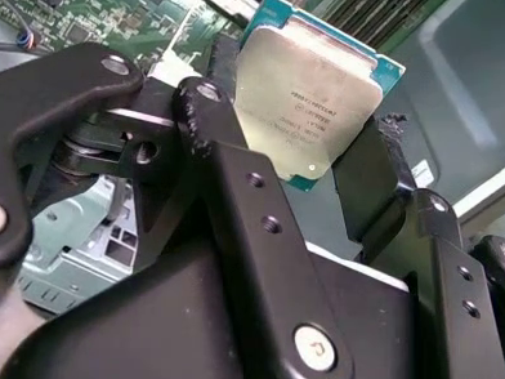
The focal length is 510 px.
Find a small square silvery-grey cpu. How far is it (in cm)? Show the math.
Position in the image: (305, 98)
Opposite edges: (236, 59), (358, 132)
Size in pixels = sqrt((358 - 236)^2 + (132 - 59)^2) = 142 px
Real size ≈ 4.1 cm
Distance = focal length * real size / size in pixels = 510 * 4.1 / 142 = 14.7 cm
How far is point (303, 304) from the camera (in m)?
0.067
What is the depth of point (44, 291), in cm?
34.1
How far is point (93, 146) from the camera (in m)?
0.102
